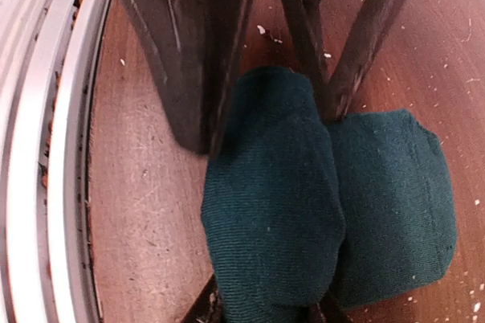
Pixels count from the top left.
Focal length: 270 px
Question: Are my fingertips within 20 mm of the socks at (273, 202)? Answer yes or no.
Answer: No

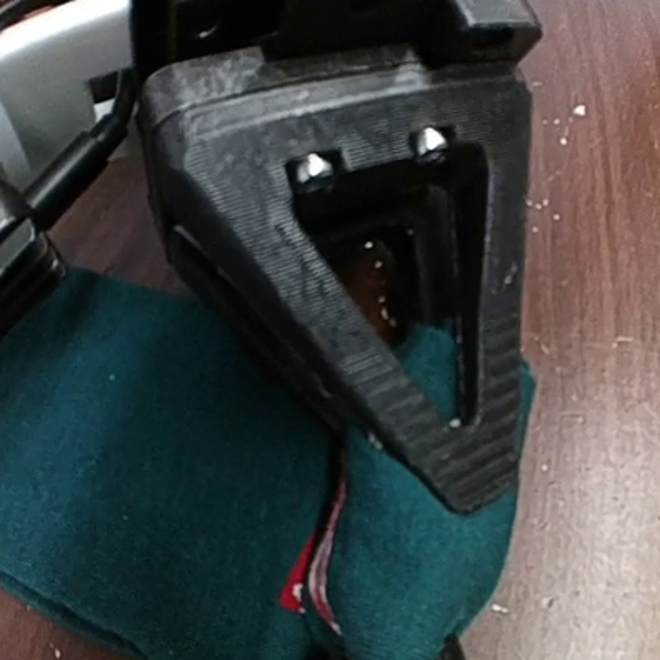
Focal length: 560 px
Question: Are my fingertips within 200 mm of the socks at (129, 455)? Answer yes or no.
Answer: Yes

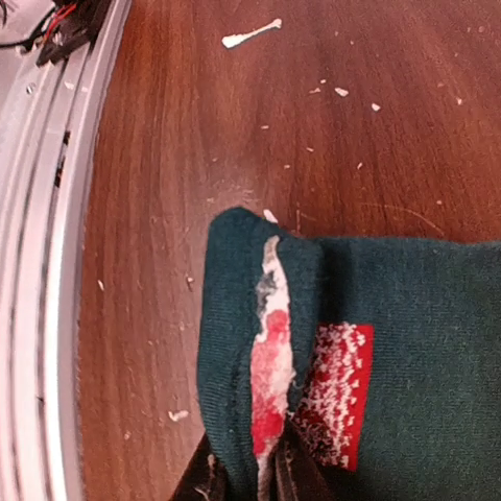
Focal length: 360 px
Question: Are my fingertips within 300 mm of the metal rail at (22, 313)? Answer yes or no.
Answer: Yes

